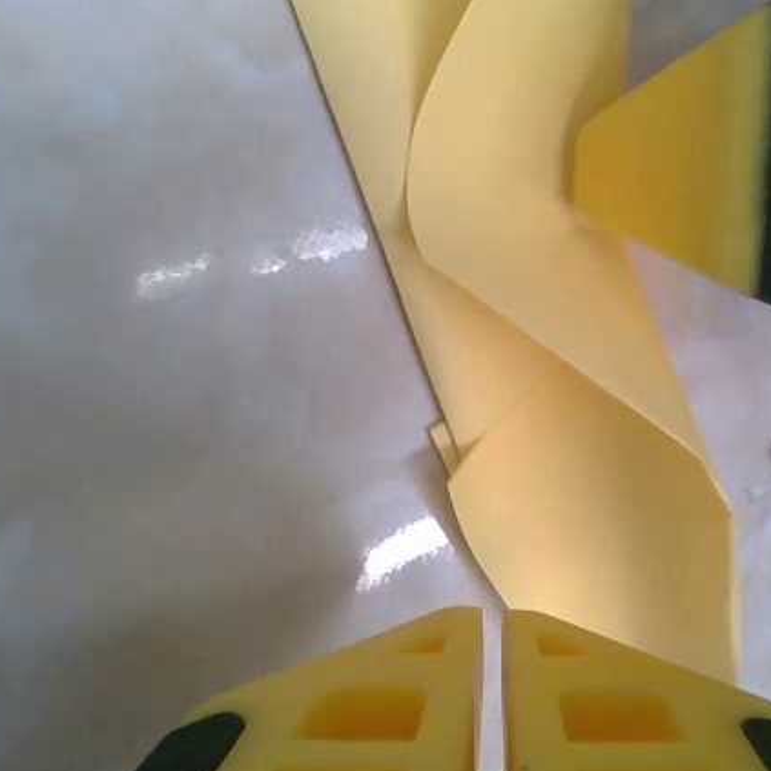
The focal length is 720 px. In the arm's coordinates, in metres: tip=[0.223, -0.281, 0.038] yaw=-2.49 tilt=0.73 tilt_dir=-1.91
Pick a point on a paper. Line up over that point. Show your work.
Paper: pixel (467, 51)
Where the gripper would land: (401, 587)
Offset right in the picture ≈ 0.009 m
Offset up in the picture ≈ 0.083 m
Picture right, in the arm's axes = (cos(yaw), sin(yaw)) = (cos(-2.49), sin(-2.49)) = (-0.795, -0.606)
Picture up, in the arm's axes = (-sin(yaw), cos(yaw)) = (0.606, -0.795)
Move = offset right × picture right + offset up × picture up = 0.009 × (-0.795, -0.606) + 0.083 × (0.606, -0.795) = (0.043, -0.071) m
Goal = tip + move = (0.223, -0.281) + (0.043, -0.071) = (0.266, -0.352) m
Length of the move = √(0.043² + (-0.071)²) = 0.083 m
Lined up already (within 0.02 m)? 0.083 ≥ 0.02, so no
